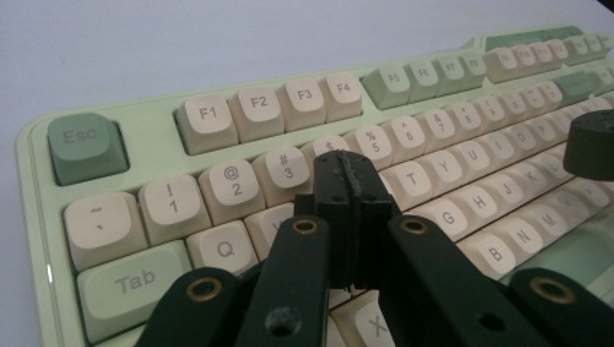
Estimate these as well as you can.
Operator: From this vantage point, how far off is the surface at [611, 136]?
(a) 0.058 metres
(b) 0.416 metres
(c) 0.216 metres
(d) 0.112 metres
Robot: d
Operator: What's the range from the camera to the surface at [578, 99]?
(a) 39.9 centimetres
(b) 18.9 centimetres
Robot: b
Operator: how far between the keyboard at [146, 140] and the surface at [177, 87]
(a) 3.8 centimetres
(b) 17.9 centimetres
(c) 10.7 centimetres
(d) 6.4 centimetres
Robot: d
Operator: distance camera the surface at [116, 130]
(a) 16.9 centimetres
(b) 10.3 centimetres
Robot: b
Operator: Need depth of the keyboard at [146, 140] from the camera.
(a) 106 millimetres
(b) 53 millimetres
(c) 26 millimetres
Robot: a
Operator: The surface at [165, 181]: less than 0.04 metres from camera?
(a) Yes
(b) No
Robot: b
